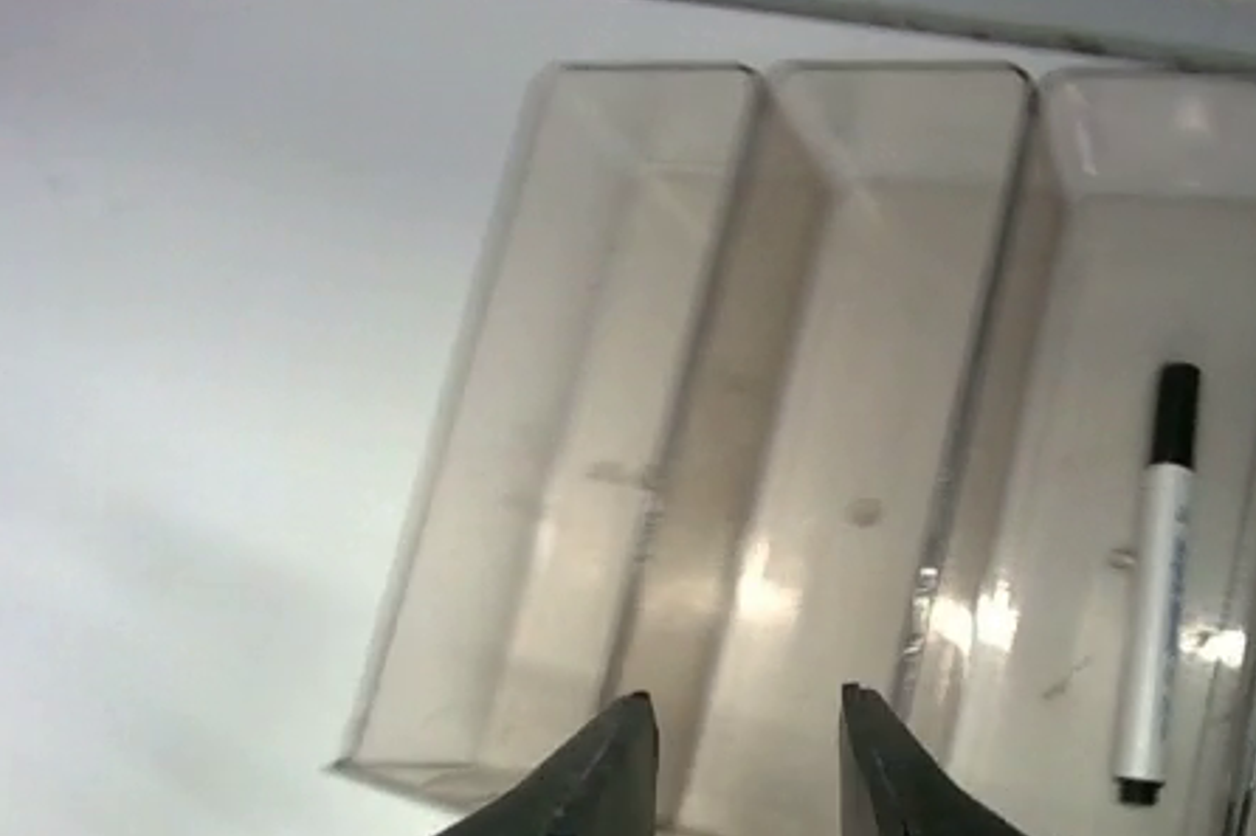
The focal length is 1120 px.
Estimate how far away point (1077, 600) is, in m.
0.317
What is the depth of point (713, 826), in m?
0.340
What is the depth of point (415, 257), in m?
0.431
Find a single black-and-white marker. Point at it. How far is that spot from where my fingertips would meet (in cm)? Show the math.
Where the fingertips would meet: pixel (746, 717), depth ≈ 14.9 cm
Single black-and-white marker: pixel (1156, 578), depth ≈ 30.3 cm
Ahead = object depth - fingertip depth = 30.3 - 14.9 = 15.4 cm
Right of the fingertips ≈ 10.6 cm
Down from the fingertips ≈ -1.8 cm
Distance = √(ahead² + right² + down²) = √(15.4² + 10.6² + (-1.8)²) = 18.8 cm
